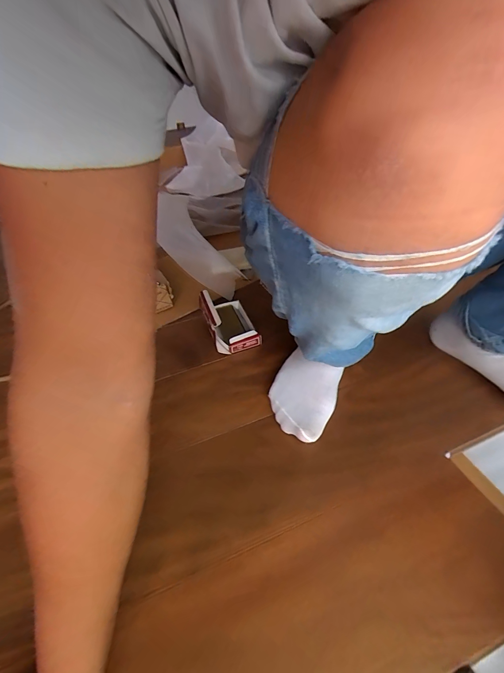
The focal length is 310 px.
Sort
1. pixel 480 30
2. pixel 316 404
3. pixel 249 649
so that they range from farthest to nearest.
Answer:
pixel 316 404, pixel 249 649, pixel 480 30

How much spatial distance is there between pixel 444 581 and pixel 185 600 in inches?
10.31

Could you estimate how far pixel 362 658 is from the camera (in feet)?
0.92

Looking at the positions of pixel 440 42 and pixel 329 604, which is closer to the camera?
pixel 440 42

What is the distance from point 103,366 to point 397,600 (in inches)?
13.97

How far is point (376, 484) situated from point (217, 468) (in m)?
0.20

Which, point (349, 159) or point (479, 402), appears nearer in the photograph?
point (349, 159)

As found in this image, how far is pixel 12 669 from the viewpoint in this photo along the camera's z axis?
0.957 feet

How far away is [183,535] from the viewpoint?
365 mm

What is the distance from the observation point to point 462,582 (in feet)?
1.03

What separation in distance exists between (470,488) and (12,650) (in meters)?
0.52

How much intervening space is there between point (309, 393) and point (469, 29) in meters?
0.40

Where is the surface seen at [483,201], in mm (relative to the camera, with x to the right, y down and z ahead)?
(93, -54, 126)

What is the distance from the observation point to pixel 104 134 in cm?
15.4

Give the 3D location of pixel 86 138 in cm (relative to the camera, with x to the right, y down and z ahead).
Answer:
(-7.9, -9.4, 14.9)

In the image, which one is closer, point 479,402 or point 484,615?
point 484,615

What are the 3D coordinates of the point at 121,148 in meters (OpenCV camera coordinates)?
(-0.068, -0.098, 0.163)

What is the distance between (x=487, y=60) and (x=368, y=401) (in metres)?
0.44

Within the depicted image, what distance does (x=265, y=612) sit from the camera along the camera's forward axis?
1.007ft

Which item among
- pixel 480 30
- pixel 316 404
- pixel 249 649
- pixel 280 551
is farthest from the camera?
pixel 316 404

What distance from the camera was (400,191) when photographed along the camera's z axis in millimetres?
123

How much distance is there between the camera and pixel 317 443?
44.0 cm

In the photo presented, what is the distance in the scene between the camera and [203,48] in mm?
160
